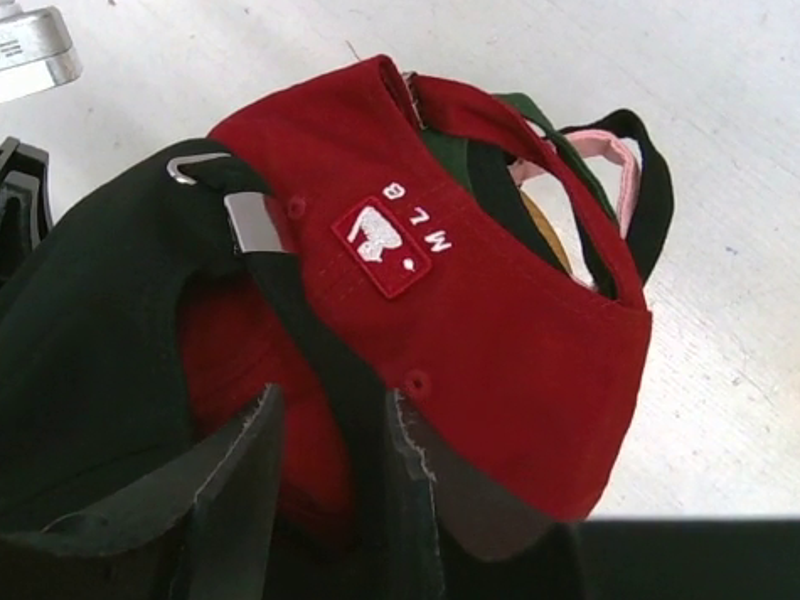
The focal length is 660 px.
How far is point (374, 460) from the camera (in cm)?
17.5
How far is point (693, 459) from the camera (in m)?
0.390
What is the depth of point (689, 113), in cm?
39.2
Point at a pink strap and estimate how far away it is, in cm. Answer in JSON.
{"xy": [592, 142], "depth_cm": 22.3}
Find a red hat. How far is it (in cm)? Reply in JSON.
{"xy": [521, 363], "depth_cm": 18.7}
